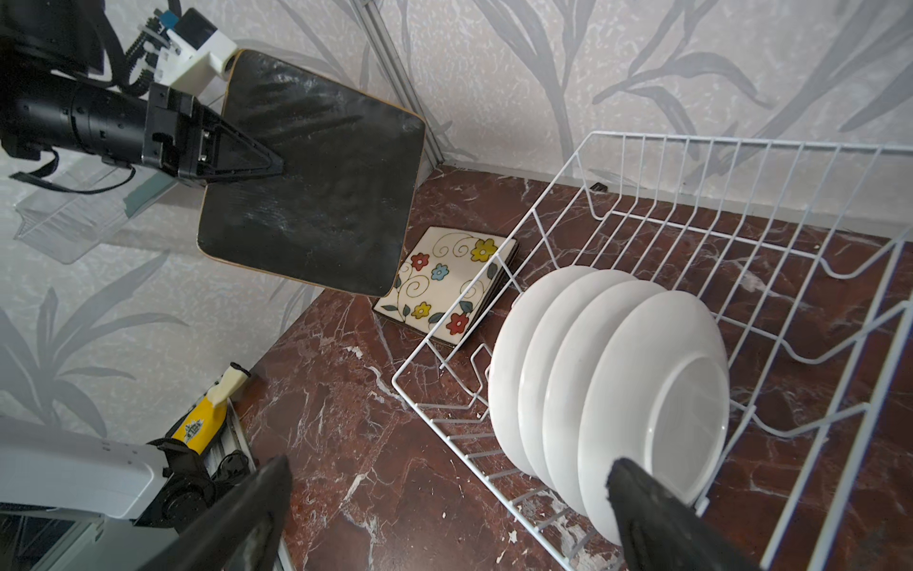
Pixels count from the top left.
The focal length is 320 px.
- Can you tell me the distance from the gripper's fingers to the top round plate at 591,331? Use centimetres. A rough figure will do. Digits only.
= 19
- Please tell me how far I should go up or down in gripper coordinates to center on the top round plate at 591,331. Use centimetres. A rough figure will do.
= down by 5
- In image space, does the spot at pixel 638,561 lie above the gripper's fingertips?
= no
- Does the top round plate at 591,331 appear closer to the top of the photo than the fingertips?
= yes
